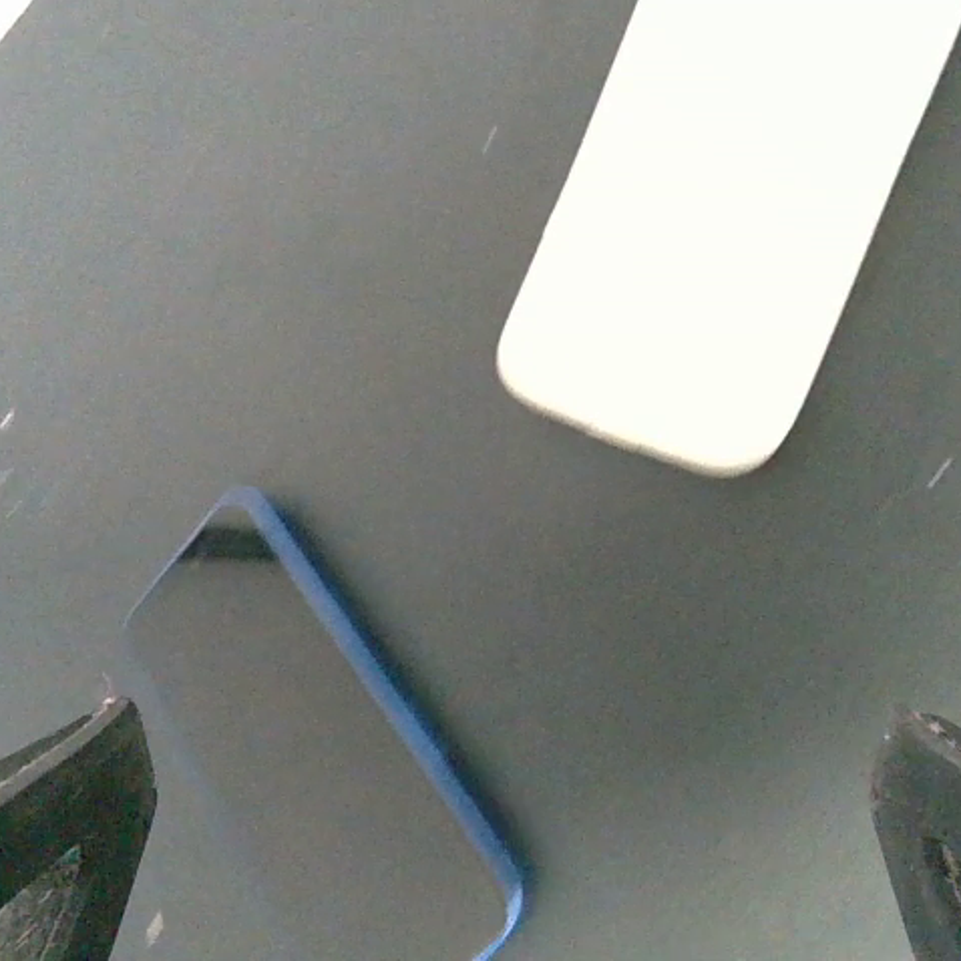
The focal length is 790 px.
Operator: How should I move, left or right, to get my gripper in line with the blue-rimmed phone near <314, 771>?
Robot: Left
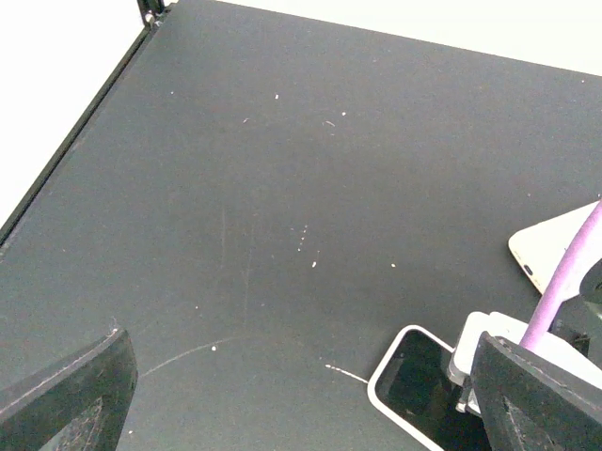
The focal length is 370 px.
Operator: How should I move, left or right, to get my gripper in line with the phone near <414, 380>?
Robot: Right
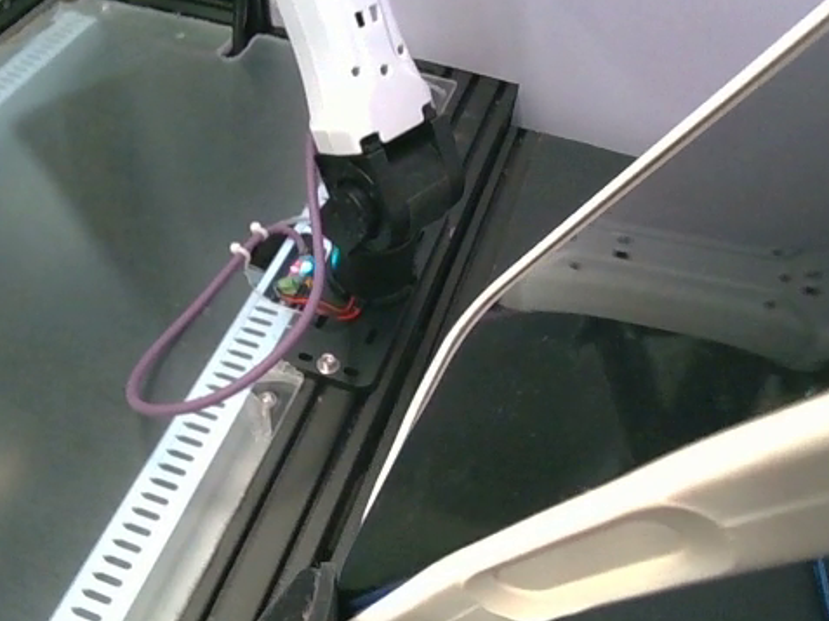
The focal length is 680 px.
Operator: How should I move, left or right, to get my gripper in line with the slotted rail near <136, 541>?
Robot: Left
